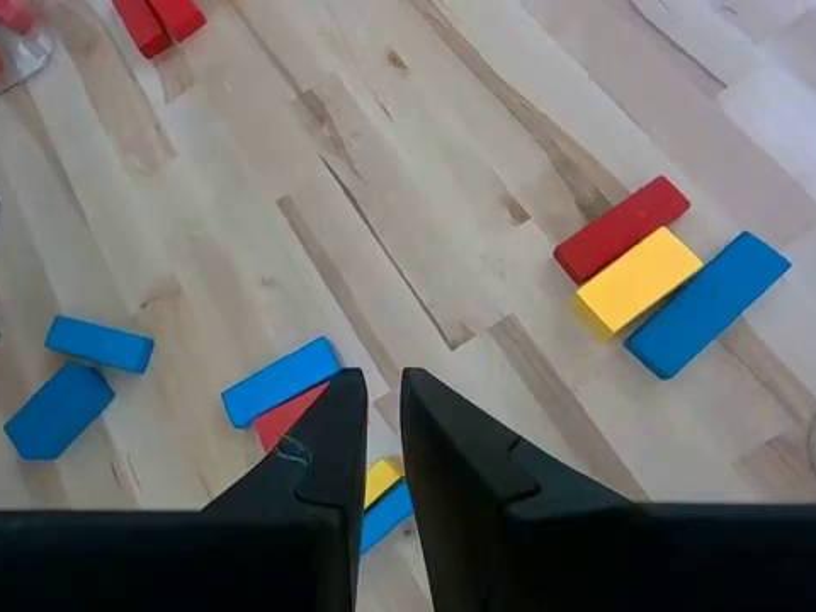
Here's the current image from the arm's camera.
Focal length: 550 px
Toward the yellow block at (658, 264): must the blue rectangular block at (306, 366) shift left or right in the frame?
Right
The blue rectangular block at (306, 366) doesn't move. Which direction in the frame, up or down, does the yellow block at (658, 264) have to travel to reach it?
Down
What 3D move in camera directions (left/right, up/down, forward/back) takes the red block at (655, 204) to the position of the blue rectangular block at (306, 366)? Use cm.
20.3 centimetres to the left, then 9.5 centimetres down, then 2.0 centimetres forward
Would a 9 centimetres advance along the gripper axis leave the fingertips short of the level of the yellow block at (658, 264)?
Yes
